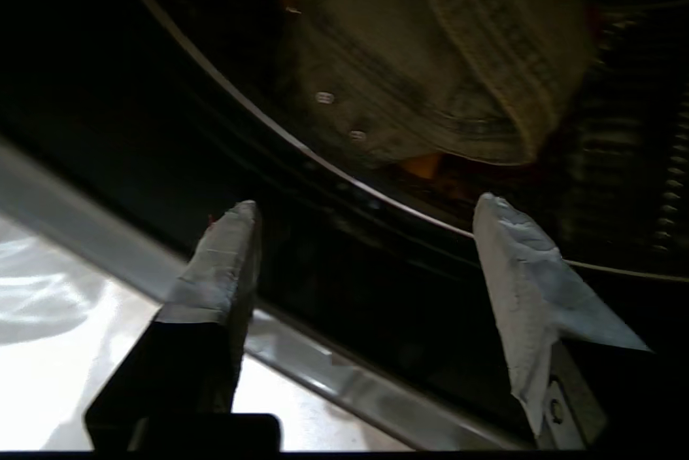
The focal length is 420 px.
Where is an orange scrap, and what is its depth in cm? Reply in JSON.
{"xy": [423, 165], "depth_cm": 27.4}
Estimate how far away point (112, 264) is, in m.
0.27
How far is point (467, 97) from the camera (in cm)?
20.5
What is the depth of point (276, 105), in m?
0.26
